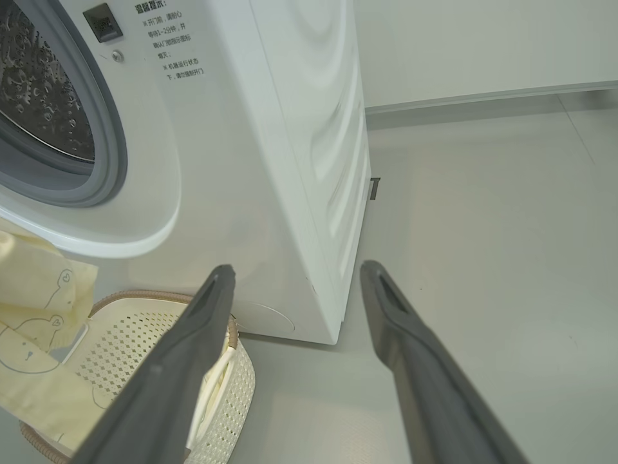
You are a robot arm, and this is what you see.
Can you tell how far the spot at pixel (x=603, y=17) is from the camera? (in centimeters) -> 57.9
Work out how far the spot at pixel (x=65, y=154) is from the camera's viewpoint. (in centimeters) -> 36.8
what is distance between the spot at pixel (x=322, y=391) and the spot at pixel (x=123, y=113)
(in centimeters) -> 42.9
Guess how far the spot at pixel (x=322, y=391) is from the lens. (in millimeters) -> 463
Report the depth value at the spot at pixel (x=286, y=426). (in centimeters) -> 44.1
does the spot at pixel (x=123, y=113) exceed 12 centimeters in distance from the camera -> Yes.
